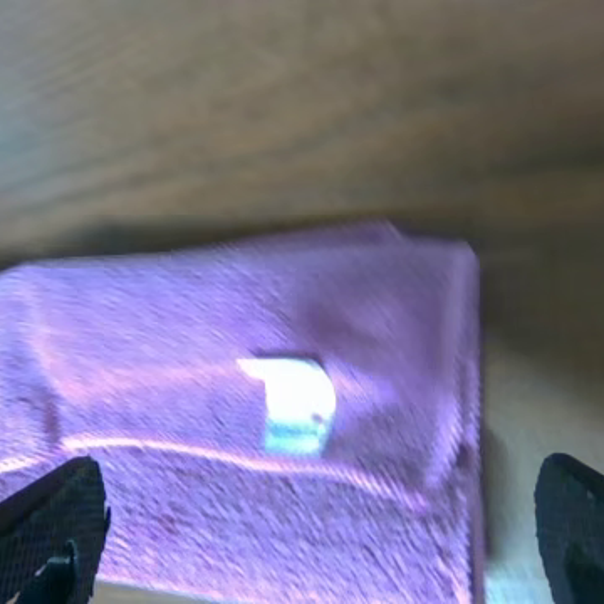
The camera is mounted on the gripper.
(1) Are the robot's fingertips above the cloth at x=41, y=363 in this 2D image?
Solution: No.
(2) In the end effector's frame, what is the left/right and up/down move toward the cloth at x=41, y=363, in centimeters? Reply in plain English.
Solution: Move 9.6 centimeters to the left and 2.8 centimeters down.
